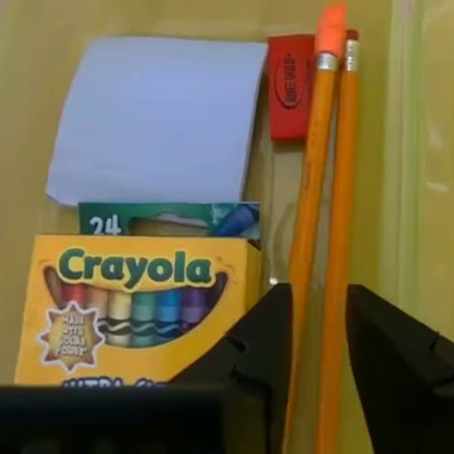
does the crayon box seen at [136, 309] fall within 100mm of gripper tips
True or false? true
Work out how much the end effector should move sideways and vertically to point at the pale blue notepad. left 60mm / up 42mm
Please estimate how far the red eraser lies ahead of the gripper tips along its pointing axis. 74mm
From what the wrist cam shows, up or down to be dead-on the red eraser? up
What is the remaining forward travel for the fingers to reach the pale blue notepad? 68mm
